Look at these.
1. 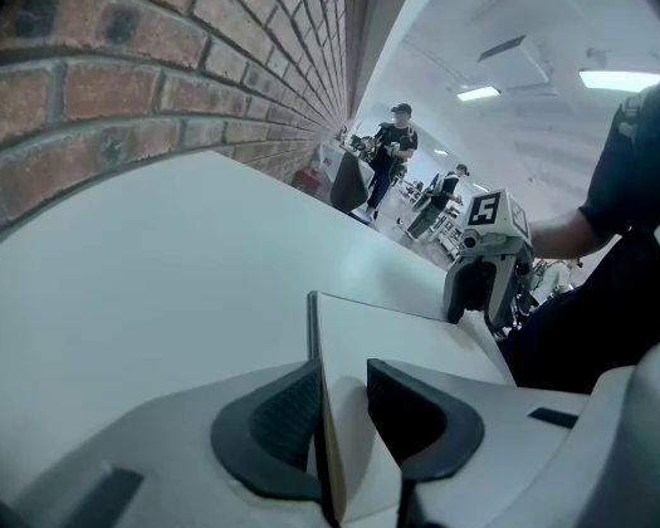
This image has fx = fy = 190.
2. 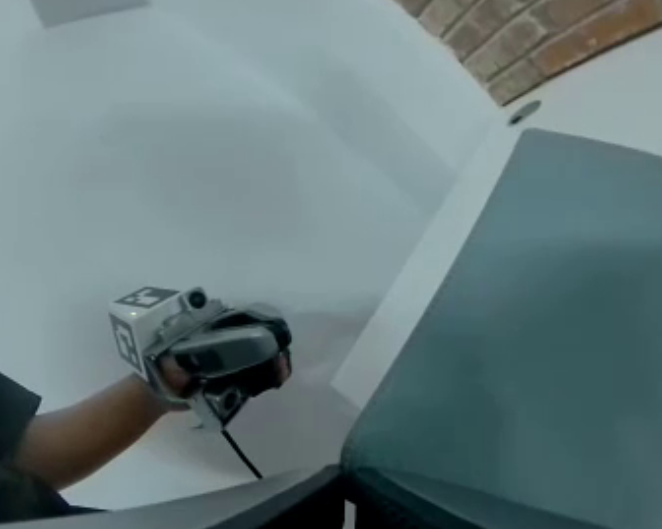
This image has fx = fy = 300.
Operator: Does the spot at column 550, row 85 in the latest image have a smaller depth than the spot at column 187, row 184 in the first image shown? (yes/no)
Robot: No
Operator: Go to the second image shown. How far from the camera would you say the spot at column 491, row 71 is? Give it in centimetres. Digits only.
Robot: 48.5
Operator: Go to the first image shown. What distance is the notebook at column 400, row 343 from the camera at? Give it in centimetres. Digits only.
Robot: 14.4
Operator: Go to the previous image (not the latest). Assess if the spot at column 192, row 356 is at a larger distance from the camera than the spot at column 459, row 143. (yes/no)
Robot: No
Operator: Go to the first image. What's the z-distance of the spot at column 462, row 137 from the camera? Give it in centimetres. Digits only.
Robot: 306.8
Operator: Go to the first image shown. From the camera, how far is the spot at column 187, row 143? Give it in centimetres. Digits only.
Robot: 23.3
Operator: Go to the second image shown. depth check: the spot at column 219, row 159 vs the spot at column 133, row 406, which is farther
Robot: spot at column 219, row 159
